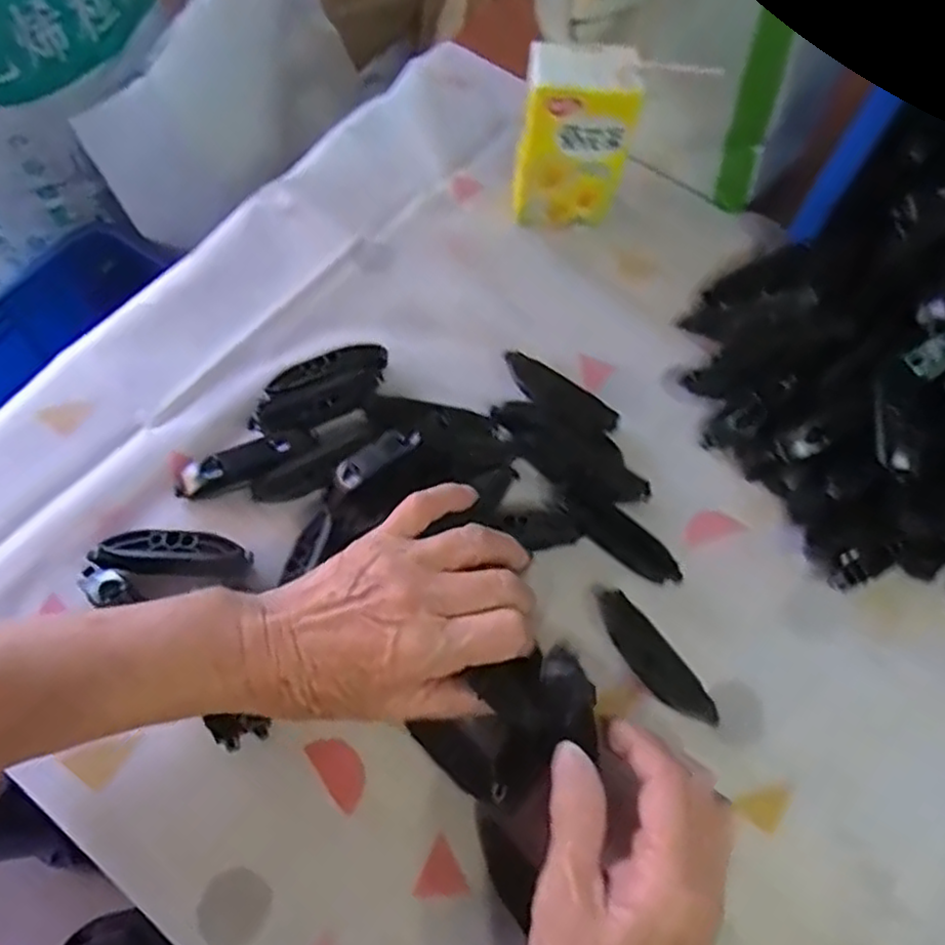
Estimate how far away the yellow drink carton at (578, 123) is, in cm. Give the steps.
Opposite edges: (590, 45), (564, 226)
True size ≈ 12.2 cm
Apparent size = √((590 − 564)² + (226 − 45)²) = 183 px
Focal length ≈ 720 px
Distance = focal length × true size ÷ apparent size = 720 × 12.2 ÷ 183 = 48.0 cm
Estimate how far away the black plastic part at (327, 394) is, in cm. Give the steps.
Opposite edges: (251, 418), (387, 364)
True size ≈ 8.7 cm
Apparent size = √((387 − 251)² + (418 − 364)²) = 146 px
Distance = focal length × true size ÷ apparent size = 720 × 8.7 ÷ 146 = 42.9 cm
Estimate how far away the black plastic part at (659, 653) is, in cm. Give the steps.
Opposite edges: (596, 587), (711, 725)
True size ≈ 9.4 cm
Apparent size = √((711 − 596)² + (725 − 587)²) = 180 px
Distance = focal length × true size ÷ apparent size = 720 × 9.4 ÷ 180 = 37.6 cm
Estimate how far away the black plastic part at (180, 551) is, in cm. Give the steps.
Opposite edges: (88, 553), (253, 563)
True size ≈ 8.9 cm
Apparent size = √((253 − 88)² + (563 − 553)²) = 165 px
Distance = focal length × true size ÷ apparent size = 720 × 8.9 ÷ 165 = 38.8 cm
